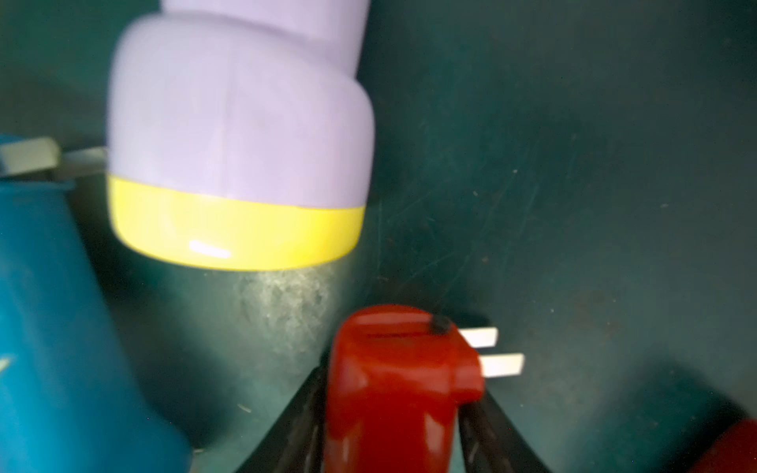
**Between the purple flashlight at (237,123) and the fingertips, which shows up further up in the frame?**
The purple flashlight at (237,123)

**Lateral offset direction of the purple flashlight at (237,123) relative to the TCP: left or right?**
Left

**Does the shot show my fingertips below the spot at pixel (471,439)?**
No

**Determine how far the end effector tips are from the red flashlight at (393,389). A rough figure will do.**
3 cm

